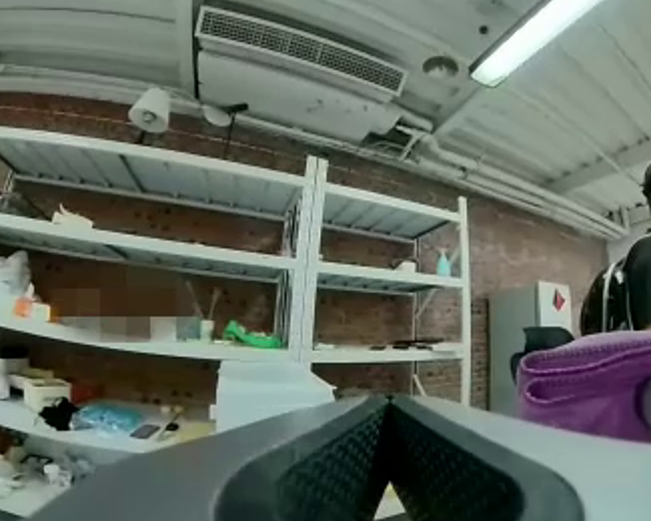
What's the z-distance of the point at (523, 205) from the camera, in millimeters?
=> 2823 millimeters
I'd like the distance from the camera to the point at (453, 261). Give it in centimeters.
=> 248.3 centimeters
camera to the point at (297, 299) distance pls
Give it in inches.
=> 55.2 inches
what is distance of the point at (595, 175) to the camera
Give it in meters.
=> 2.380 meters
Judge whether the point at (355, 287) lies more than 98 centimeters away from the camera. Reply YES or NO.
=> YES
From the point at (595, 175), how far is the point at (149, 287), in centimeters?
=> 415.7 centimeters
